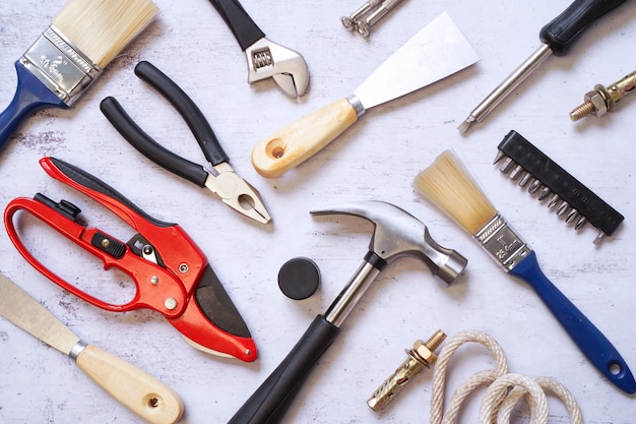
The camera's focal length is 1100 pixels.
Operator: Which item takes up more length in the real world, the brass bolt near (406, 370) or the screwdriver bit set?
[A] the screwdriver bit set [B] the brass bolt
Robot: A
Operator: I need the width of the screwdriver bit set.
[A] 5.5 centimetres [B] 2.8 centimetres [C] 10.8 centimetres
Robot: B
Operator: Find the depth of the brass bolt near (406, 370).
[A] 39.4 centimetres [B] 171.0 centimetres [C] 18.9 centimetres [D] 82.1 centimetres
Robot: D
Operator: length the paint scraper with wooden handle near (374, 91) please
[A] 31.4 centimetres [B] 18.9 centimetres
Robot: B
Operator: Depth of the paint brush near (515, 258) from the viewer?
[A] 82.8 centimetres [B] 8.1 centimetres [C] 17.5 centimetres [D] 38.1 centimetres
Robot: A
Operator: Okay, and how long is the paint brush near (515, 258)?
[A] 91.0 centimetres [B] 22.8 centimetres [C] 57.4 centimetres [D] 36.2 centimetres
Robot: B
